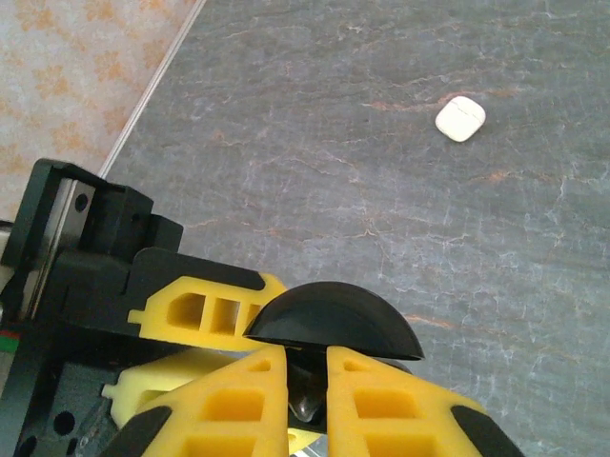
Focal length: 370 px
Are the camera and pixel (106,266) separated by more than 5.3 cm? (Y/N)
Y
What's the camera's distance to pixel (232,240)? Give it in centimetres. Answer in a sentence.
From the lens, pixel (232,240) is about 50.2 cm away.
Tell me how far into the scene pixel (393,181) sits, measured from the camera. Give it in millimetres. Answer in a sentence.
Pixel (393,181) lies at roughly 440 mm from the camera.
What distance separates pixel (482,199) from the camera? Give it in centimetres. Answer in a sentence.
Pixel (482,199) is at a depth of 39.9 cm.
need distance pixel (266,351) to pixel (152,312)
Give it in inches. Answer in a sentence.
The Euclidean distance from pixel (266,351) to pixel (152,312) measures 1.6 in.
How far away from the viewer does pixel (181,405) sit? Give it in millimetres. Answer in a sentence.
The camera sees pixel (181,405) at a depth of 64 mm.
